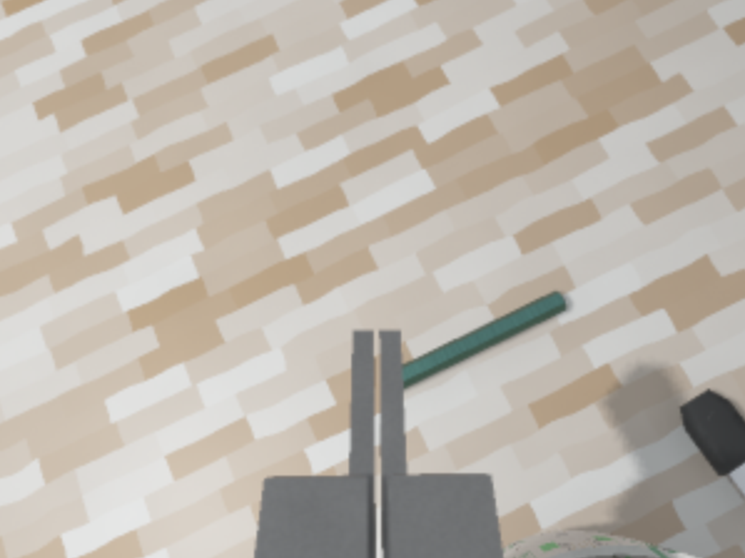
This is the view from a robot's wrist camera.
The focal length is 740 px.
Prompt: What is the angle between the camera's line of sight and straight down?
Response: 18°

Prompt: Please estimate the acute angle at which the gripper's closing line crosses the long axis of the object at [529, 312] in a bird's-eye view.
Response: 24°

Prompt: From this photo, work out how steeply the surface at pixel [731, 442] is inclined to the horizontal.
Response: 0°

